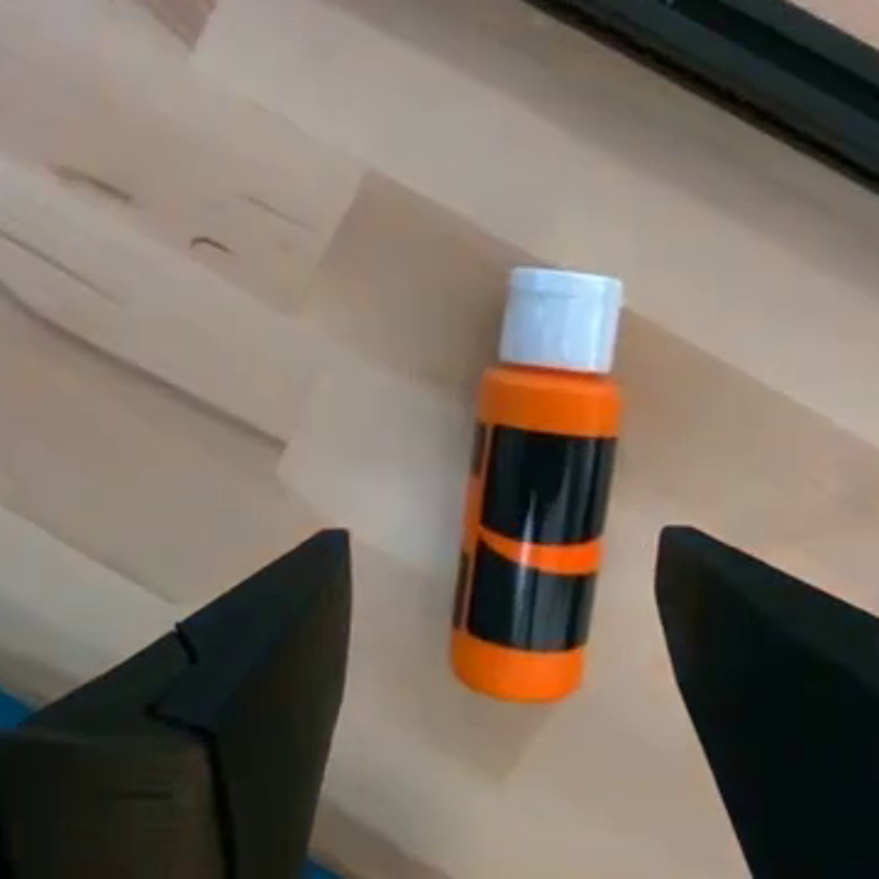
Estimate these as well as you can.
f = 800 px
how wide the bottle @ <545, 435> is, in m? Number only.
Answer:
0.031
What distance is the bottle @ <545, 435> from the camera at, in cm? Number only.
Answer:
17.4
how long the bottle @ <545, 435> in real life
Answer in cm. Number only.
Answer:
9.7
